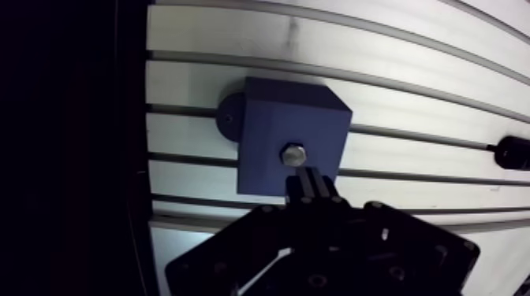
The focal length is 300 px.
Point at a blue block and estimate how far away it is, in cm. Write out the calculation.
Location: (296, 113)
Edge pixels: (242, 135), (344, 145)
Apparent size = √((344 − 242)² + (145 − 135)²) = 102 px
Real size ≈ 7.4 cm
Depth = focal length × real size / apparent size = 300 × 7.4 / 102 = 21.8 cm
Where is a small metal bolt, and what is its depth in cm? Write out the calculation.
Location: (293, 154)
Edge pixels: (281, 155), (306, 155)
Apparent size = 306 − 281 = 25 px
Real size ≈ 1.8 cm
Depth = focal length × real size / apparent size = 300 × 1.8 / 25 = 21.6 cm
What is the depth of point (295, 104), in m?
0.20
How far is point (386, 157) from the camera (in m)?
0.30
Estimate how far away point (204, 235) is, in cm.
32.3
